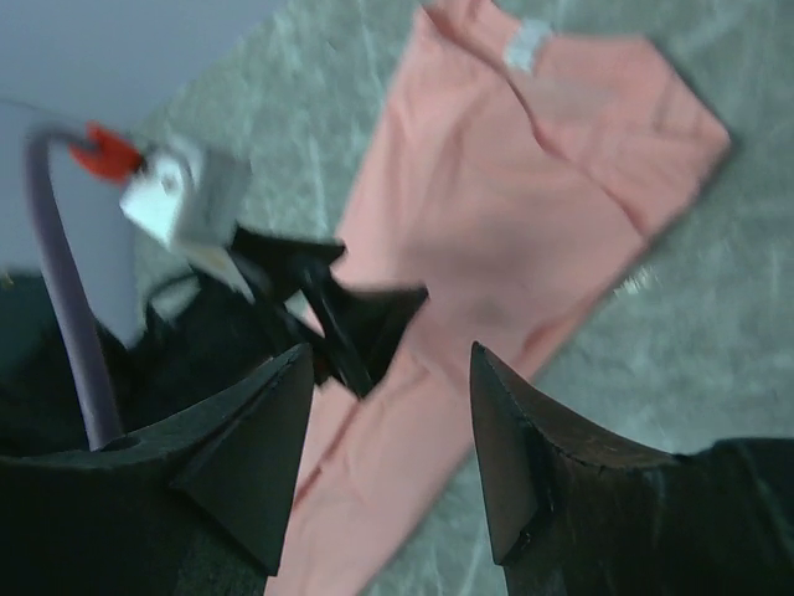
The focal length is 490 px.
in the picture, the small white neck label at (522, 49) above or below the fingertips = above
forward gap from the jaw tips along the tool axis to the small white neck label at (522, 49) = 286 millimeters
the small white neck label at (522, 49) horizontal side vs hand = right
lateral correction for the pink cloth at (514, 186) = right
